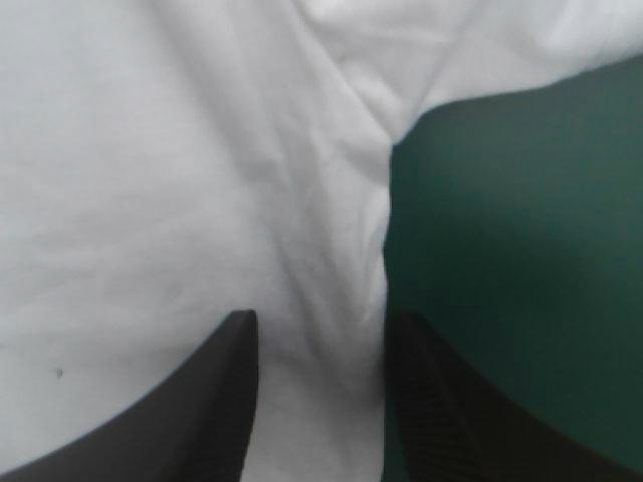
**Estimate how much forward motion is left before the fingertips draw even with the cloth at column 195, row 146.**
~0.006 metres

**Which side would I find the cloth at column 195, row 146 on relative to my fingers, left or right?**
Left

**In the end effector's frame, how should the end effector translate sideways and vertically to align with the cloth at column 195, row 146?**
Left: 0.029 metres; up: 0.049 metres

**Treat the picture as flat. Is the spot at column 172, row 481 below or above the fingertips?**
Below

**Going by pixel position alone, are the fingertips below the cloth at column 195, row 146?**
Yes

